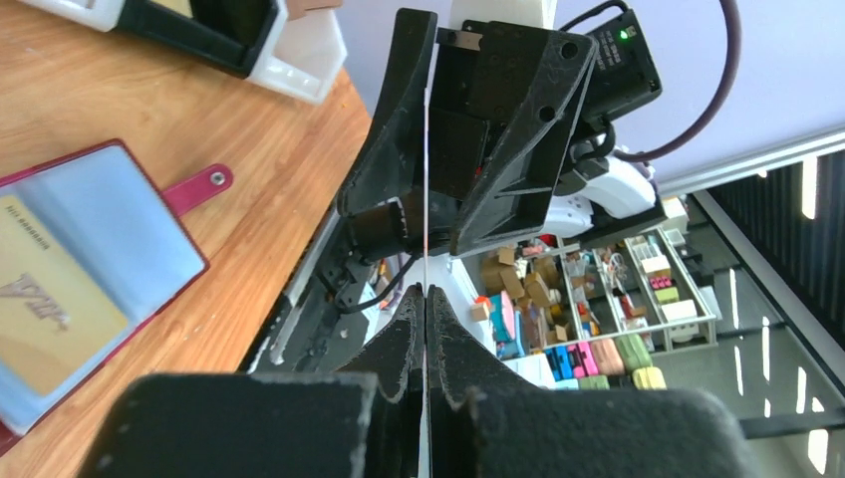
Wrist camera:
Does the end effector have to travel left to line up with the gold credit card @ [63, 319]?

Yes

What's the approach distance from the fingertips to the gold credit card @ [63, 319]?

0.9in

